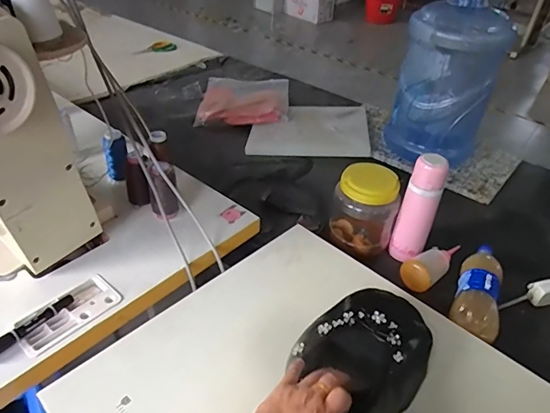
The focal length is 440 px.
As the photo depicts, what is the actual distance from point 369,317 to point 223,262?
1.005 feet

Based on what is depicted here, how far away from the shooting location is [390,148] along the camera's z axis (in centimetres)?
121.9

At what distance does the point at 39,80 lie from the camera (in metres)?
0.52

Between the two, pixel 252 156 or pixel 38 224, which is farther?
pixel 252 156

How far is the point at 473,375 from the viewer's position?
2.069ft

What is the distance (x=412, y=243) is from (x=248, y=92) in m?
0.82

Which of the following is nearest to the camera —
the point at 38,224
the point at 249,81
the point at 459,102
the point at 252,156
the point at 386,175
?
the point at 38,224

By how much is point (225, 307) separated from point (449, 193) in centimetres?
66.2

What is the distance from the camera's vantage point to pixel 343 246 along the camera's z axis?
94.3cm

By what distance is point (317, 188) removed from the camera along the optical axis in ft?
3.56

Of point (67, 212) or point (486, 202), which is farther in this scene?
point (486, 202)

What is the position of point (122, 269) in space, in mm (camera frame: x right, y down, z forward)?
(-263, 109, 757)

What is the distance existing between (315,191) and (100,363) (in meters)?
0.62

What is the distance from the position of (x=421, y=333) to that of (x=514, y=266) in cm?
37.3

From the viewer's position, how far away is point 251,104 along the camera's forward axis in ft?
4.46

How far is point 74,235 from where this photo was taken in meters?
0.74

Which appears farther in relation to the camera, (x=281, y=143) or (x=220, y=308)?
(x=281, y=143)

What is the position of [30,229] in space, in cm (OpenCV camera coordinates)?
(-37.6, 3.5, 67.4)

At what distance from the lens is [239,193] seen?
3.402 feet

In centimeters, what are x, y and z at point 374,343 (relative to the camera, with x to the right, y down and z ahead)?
(13.9, 19.2, 61.5)

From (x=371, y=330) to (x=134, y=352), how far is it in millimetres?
351

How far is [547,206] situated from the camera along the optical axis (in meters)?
1.06

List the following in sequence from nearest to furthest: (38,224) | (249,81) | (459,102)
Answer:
(38,224), (459,102), (249,81)
